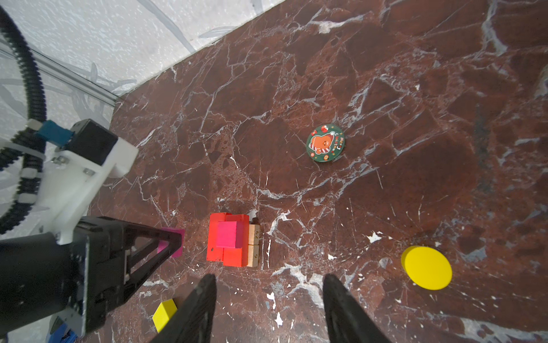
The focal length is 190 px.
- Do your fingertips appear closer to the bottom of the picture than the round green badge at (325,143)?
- yes
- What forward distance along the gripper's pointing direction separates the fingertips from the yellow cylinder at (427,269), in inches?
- 1.7 in
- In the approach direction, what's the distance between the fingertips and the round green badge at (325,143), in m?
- 0.174 m
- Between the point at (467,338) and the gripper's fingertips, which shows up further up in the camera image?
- the gripper's fingertips
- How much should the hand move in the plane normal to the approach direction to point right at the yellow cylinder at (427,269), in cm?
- right: 13.2 cm / down: 4.8 cm
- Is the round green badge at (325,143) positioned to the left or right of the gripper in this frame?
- right
